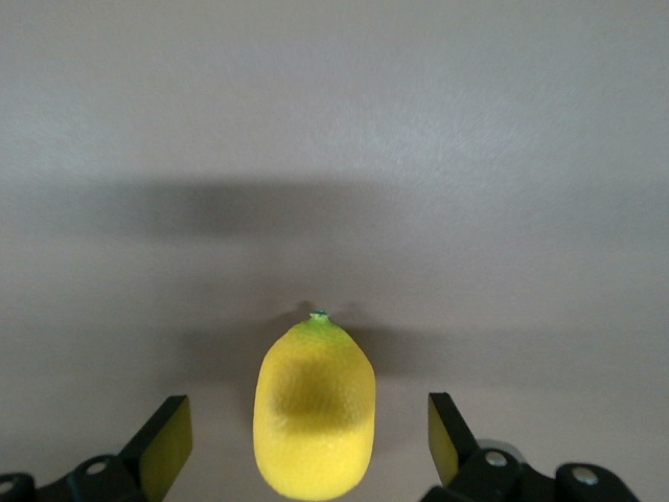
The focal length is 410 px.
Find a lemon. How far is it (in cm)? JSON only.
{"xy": [315, 405], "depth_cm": 17.7}
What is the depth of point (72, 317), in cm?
22.7
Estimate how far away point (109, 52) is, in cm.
20.1
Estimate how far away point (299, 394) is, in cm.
17.8
